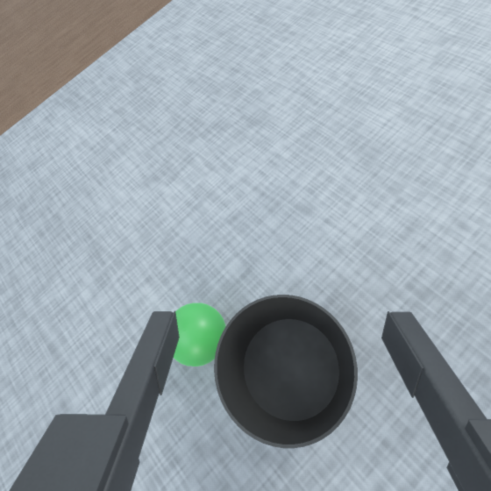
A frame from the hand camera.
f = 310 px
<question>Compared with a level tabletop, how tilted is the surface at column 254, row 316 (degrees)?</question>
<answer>87</answer>
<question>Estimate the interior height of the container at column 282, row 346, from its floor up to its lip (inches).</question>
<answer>2.2</answer>
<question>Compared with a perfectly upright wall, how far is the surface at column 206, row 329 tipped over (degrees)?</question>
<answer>51</answer>
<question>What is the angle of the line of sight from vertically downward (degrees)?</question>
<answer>25</answer>
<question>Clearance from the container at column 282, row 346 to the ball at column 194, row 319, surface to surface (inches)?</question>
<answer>0.3</answer>
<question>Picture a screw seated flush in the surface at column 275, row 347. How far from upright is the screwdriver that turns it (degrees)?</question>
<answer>0</answer>
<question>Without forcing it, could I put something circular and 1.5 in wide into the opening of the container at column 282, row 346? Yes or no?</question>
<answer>yes</answer>
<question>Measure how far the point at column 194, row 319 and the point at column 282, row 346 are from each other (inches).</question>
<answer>2.6</answer>
